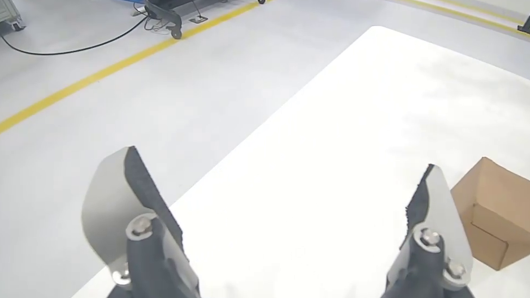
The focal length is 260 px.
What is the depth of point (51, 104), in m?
1.37
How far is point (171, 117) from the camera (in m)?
1.35
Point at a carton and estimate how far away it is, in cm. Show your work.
Position in the image: (505, 211)
Edge pixels: (490, 158), (524, 257)
Apparent span = √((524 − 490)² + (257 − 158)²) = 105 px
True span ≈ 11.3 cm
Distance = focal length × true span ÷ apparent span = 260 × 11.3 ÷ 105 = 28.0 cm
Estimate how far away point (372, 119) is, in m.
0.46
